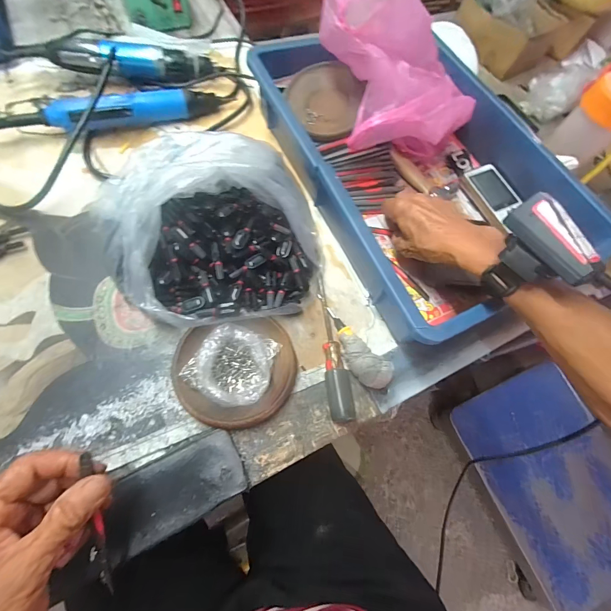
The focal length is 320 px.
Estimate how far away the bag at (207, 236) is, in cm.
32.5
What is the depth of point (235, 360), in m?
0.285
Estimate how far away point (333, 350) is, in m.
0.325
